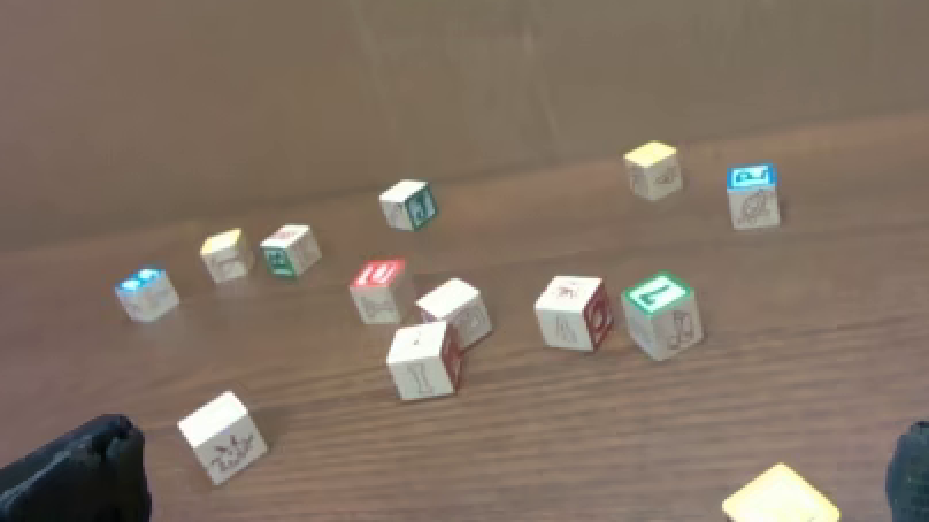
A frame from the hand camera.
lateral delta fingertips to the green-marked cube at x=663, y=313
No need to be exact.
6 centimetres right, more or less.
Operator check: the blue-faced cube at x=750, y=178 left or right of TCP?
Right, no doubt.
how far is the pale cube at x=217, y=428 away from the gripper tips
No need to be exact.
It measures 35 centimetres.
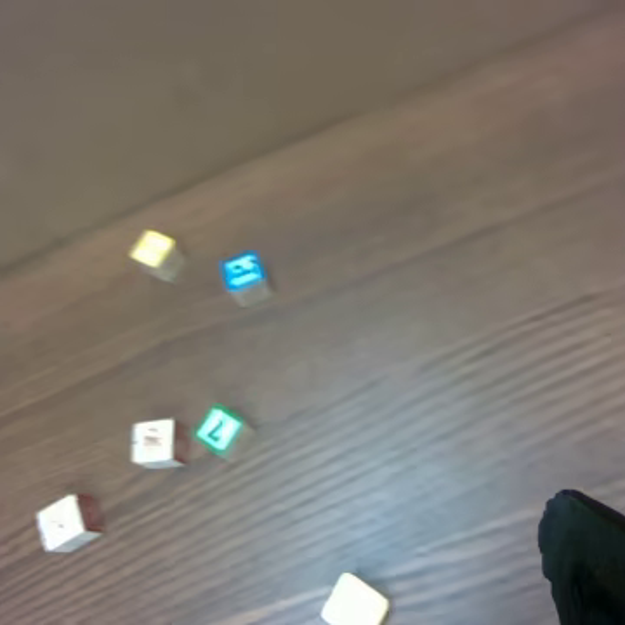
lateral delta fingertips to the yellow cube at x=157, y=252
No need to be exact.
10 centimetres left, more or less.
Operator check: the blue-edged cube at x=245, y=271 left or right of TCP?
Left, no doubt.
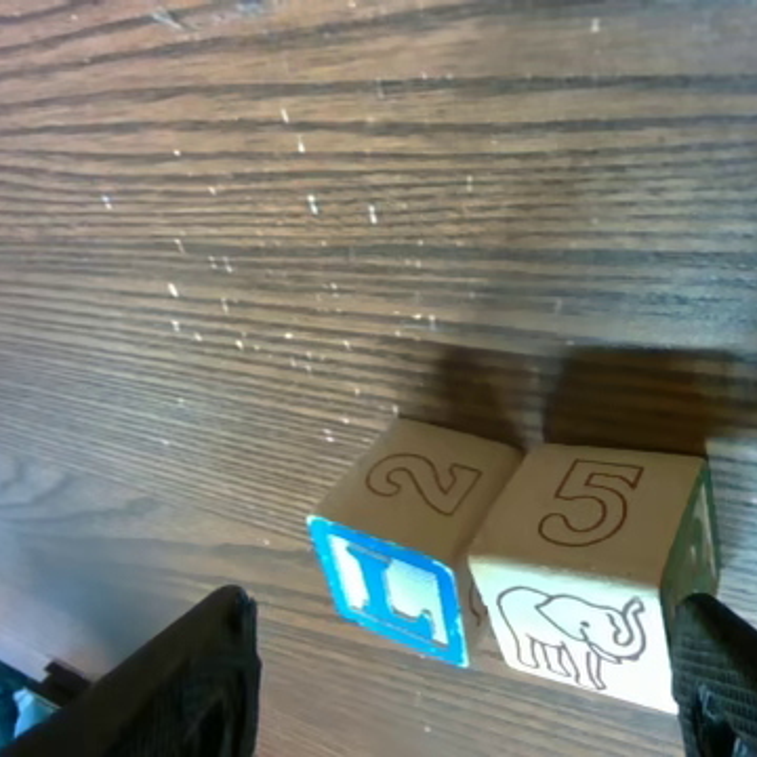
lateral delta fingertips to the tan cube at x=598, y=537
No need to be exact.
2 centimetres right, more or less.
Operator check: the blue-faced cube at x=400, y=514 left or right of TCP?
Left, no doubt.
